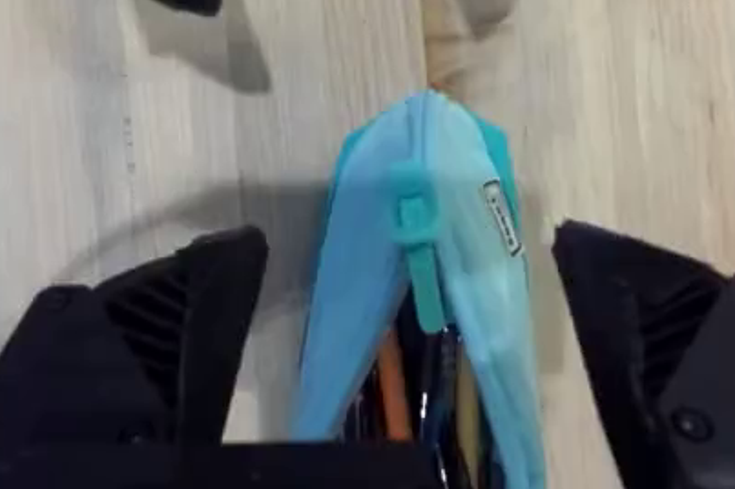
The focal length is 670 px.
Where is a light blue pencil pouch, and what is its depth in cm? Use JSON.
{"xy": [424, 207], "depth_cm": 21.7}
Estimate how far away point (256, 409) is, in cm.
31.1
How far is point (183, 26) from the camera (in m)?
0.303
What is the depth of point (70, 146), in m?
0.298
